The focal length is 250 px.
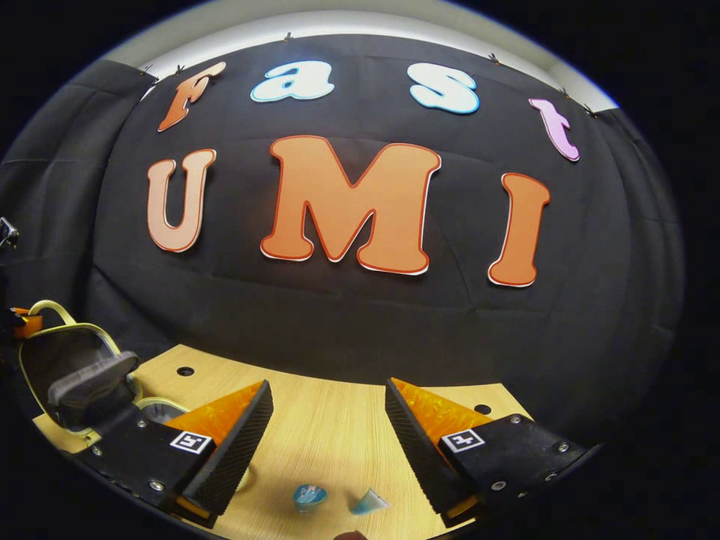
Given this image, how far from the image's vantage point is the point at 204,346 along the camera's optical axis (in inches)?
23.56

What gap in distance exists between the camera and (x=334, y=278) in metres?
0.515

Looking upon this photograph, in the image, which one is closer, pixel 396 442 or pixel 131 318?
pixel 396 442

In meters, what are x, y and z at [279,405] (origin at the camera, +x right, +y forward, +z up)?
(-0.186, 0.480, -0.377)

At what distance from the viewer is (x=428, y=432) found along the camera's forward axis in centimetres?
8.1

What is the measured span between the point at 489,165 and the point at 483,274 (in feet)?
0.947

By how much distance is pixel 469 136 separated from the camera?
0.445 m

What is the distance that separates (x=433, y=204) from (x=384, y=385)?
0.546 m

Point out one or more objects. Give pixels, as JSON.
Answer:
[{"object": "suitcase", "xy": [76, 367]}]

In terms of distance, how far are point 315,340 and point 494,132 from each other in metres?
0.755

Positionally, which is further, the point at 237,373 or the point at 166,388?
the point at 237,373

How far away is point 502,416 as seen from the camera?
0.457 metres

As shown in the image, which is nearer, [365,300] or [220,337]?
[365,300]

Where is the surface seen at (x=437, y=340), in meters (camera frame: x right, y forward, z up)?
(0.195, 0.550, -0.191)

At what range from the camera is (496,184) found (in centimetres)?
46.0

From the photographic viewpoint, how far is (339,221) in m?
0.484

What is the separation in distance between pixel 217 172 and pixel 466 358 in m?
0.838

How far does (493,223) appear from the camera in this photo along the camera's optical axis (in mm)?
476
